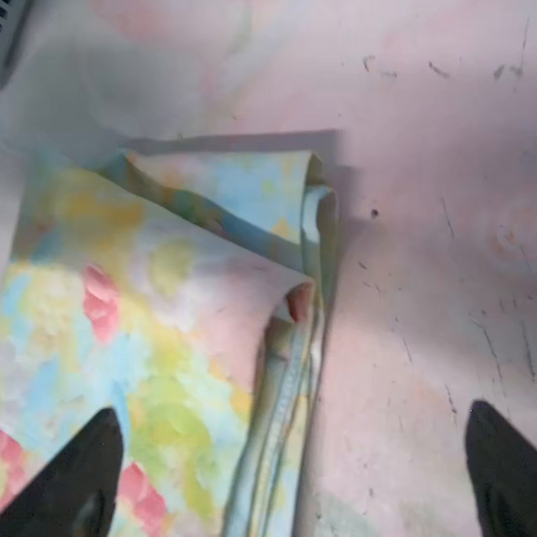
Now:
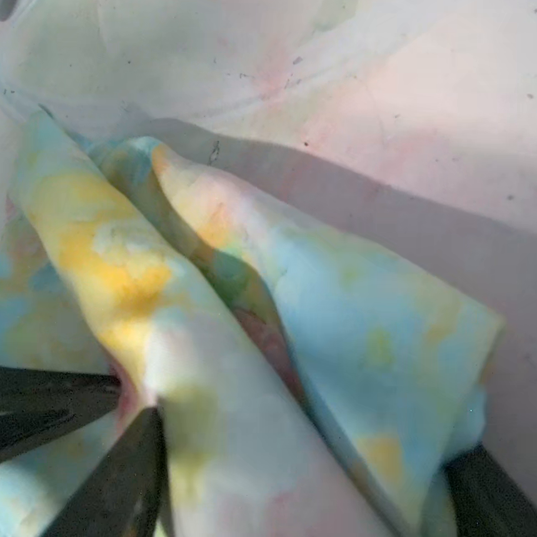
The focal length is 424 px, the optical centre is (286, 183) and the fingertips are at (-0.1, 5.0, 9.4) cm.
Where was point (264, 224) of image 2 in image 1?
[203, 164]
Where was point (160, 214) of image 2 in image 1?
[135, 186]
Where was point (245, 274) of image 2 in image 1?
[193, 200]
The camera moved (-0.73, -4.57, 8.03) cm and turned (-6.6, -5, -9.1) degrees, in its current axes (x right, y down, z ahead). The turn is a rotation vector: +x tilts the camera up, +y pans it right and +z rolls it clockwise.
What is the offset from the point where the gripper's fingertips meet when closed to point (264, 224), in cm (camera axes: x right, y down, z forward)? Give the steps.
Same point in image 1: (203, 164)
Lens distortion: small
Without the rotation = (203, 164) rotated by (6.6, 5, 9.1) degrees = (248, 105)
Parallax in y = 105 - 224 = -119 px
Pixels from centre = 105 - 183 = -78 px
Depth = (focal length * move down - pixels from centre * move ahead) / parallax = (424 * (-4.57) - (-78) * 8.03) / (-119) = (-1937.68 - (-626.34)) / (-119) = -1311.34 / (-119) = 11.0 cm
Right of the camera = (x - centre x) * depth / focal length = (264 - 286) * 11.0 / 424 = -0.6 cm
Down from the camera = (y - centre y) * depth / focal length = (224 - 183) * 11.0 / 424 = 1.1 cm
From the fingertips = (right, down, depth) - fingertips = (-0.6, 1.1, 11.0) - (-0.1, 5.0, 9.4) = (-0.5, -3.9, 1.6) cm
Between the fingers? no
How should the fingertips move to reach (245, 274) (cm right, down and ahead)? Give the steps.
Same point in image 1: (193, 200)
Lens distortion: small
Without the rotation = (193, 200) rotated by (6.6, 5, 9.1) degrees = (233, 140)
Parallax in y = 140 - 274 = -134 px
Pixels from centre = 140 - 183 = -43 px
Depth = (focal length * move down - pixels from centre * move ahead) / parallax = (424 * (-4.57) - (-43) * 8.03) / (-134) = (-1937.68 - (-345.29)) / (-134) = -1592.39 / (-134) = 11.9 cm
Right of the camera: about -1.1 cm
Down from the camera: about 2.4 cm
From the fingertips = (right, down, depth) - fingertips = (-1.1, 2.4, 11.9) - (-0.1, 5.0, 9.4) = (-1.0, -2.6, 2.5) cm
Between the fingers? no
